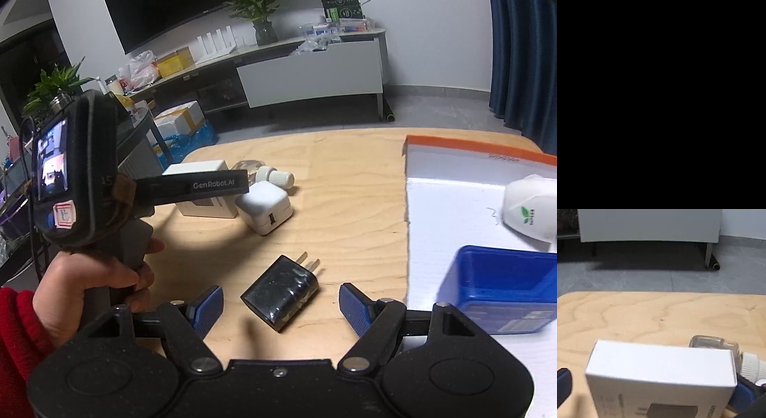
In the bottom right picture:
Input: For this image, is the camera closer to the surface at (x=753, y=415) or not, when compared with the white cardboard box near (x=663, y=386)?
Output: yes
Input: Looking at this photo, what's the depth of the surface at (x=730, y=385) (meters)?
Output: about 0.108 m
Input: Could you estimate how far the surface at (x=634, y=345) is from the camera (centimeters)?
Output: about 12.4 cm
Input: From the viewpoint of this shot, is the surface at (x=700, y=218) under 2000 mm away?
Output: yes
